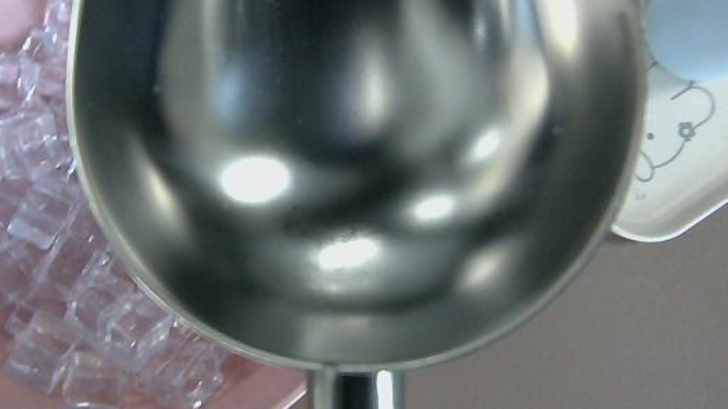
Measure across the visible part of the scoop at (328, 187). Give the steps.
True span ~ 9.8 cm
Opposite edges: (83, 187), (627, 187)
Span in pixels = 627 - 83 = 544 px
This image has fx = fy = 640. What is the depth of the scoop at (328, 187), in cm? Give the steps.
Distance = focal length * true span / span in pixels = 640 * 9.8 / 544 = 11.5 cm
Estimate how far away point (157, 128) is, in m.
0.12
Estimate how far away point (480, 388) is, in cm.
33.9
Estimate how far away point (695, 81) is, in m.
0.37
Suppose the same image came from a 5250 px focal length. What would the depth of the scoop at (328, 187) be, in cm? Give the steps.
Distance = focal length * true span / span in pixels = 5250 * 9.8 / 544 = 94.6 cm
